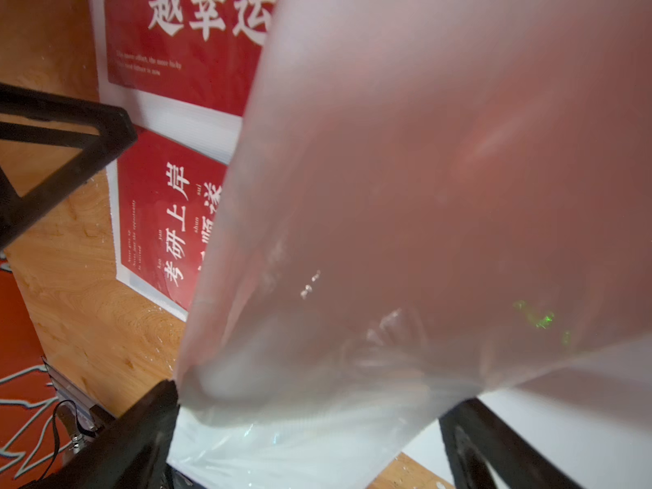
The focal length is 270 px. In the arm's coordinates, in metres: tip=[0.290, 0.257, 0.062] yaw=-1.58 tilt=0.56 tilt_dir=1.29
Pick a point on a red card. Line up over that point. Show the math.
Red card: pixel (171, 180)
Going straight down, the gripper lands at: (359, 327)
Gap right in the image: about -0.122 m
Gap up in the image: about 0.057 m
Image right, in the arm's axes = (cos(yaw), sin(yaw)) = (cos(-1.58), sin(-1.58)) = (-0.009, -1.000)
Image up, in the arm's axes = (-sin(yaw), cos(yaw)) = (1.000, -0.009)
Move = gap right * image right + gap up * image up = -0.122 * (-0.009, -1.000) + 0.057 * (1.000, -0.009) = (0.058, 0.121) m
Target = tip + move = (0.290, 0.257) + (0.058, 0.121) = (0.348, 0.378) m
Distance to move = sqrt(0.058^2 + 0.121^2) = 0.134 m
Lined up already (within 0.02 m)? 0.134 >= 0.02, so no
